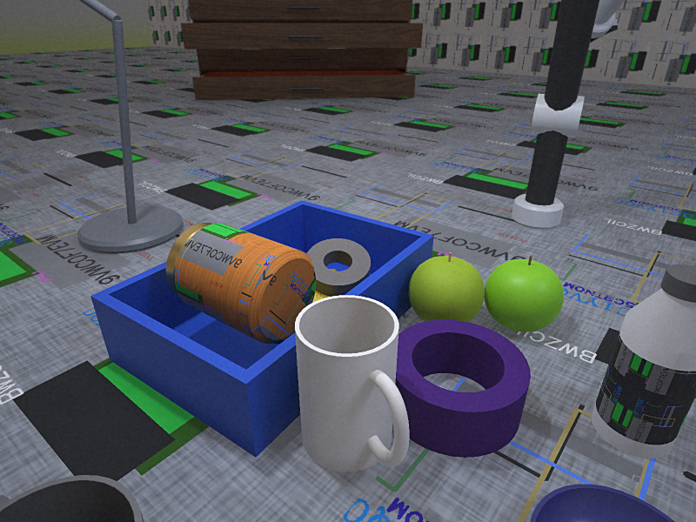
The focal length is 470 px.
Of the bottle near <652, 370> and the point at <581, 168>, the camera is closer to the bottle near <652, 370>.
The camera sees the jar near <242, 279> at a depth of 15 inches.
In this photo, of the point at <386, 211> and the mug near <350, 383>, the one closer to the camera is the mug near <350, 383>.
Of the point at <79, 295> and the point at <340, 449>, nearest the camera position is the point at <340, 449>.
